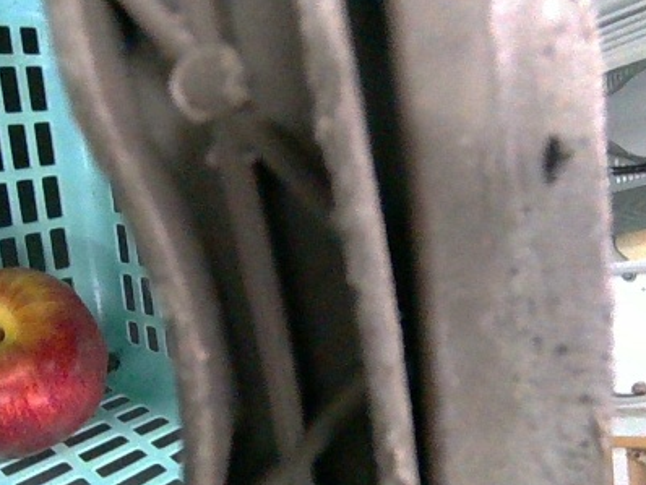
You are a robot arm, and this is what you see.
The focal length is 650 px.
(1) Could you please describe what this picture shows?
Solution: A blurry, greyish-brown ribbed object fills the middle of the view, with a piece of fruit in a slotted plastic basket on the left and a cluttered background on the right.
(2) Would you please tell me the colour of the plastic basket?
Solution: The basket is turquoise.
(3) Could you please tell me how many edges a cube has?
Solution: Twelve edges.
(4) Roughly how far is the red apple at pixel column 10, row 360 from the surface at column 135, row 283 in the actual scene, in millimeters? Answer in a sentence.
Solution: They're about 89 mm apart.
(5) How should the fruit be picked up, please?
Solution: Please grip it gently around its sides so that it doesn't bruise.
